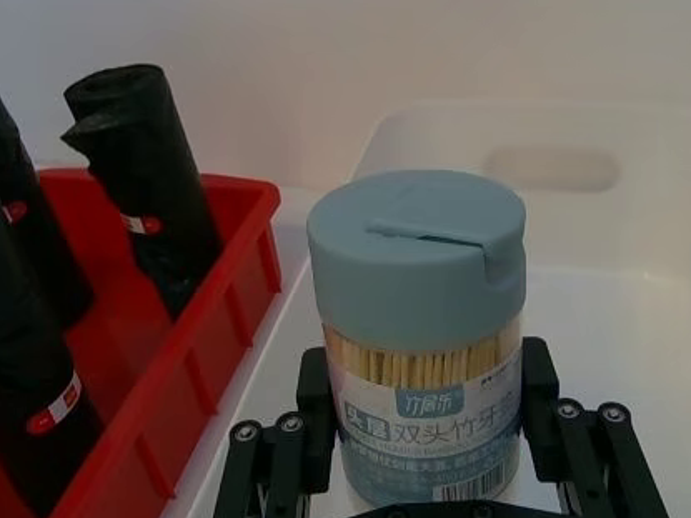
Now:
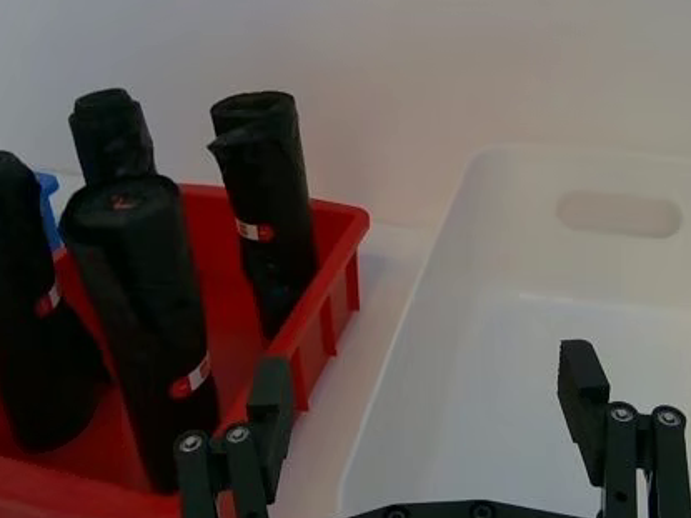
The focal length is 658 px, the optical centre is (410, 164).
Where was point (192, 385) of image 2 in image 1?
[55, 417]
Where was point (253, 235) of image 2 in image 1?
[139, 228]
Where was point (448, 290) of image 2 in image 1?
hidden
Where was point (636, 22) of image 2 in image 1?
out of view
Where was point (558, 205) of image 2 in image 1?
[484, 164]
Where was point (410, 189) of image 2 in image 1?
[334, 151]
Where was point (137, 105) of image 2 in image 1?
out of view
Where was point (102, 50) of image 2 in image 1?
out of view
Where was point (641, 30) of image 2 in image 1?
out of view
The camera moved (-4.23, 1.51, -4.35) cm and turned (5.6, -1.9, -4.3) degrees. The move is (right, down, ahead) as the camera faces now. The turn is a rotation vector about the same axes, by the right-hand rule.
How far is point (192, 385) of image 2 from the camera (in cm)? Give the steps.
Same point in image 1: (55, 417)
Lens distortion: small
Corrected for the turn = (55, 417) rotated by (-5.6, 1.9, 4.3) degrees = (48, 461)
Parallax in x = 48 - 192 = -144 px
Pixels from centre = 48 - 410 = -362 px
Depth = (focal length × move right - pixels from centre × move ahead) / parallax = (658 × (-4.23) - (-362) × (-4.35)) / (-144) = (-2783.34 - 1574.7) / (-144) = -4358.04 / (-144) = 30.3 cm
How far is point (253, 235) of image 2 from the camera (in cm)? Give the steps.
Same point in image 1: (139, 228)
Lens distortion: small
Corrected for the turn = (139, 228) rotated by (-5.6, 1.9, 4.3) degrees = (154, 273)
Parallax in x = 154 - 253 = -99 px
Pixels from centre = 154 - 410 = -256 px
Depth = (focal length × move right - pixels from centre × move ahead) / parallax = (658 × (-4.23) - (-256) × (-4.35)) / (-99) = (-2783.34 - 1113.6) / (-99) = -3896.94 / (-99) = 39.4 cm
